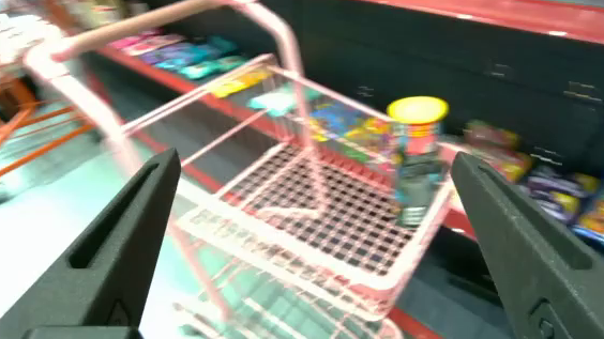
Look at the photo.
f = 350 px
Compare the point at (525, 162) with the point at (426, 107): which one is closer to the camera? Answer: the point at (426, 107)
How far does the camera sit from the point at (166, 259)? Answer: approximately 1.23 meters
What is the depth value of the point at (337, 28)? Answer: approximately 1.05 meters
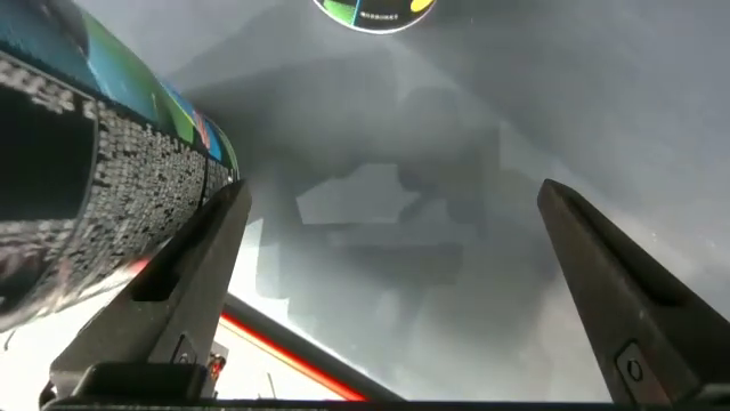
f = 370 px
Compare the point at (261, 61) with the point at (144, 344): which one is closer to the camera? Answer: the point at (144, 344)
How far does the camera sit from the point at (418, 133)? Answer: approximately 0.18 meters
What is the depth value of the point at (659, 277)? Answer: approximately 0.09 meters
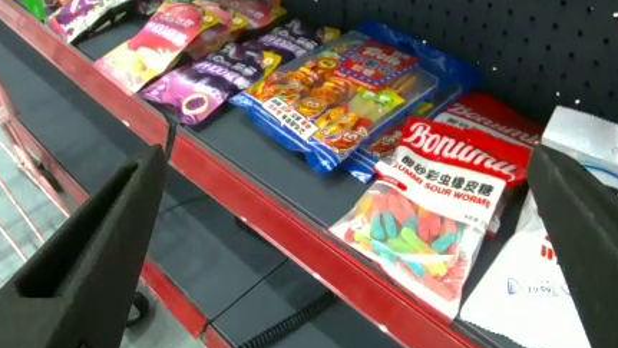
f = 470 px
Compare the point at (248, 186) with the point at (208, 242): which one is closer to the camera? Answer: the point at (248, 186)
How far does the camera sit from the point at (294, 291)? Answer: approximately 0.87 meters
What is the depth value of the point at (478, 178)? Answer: approximately 0.41 meters
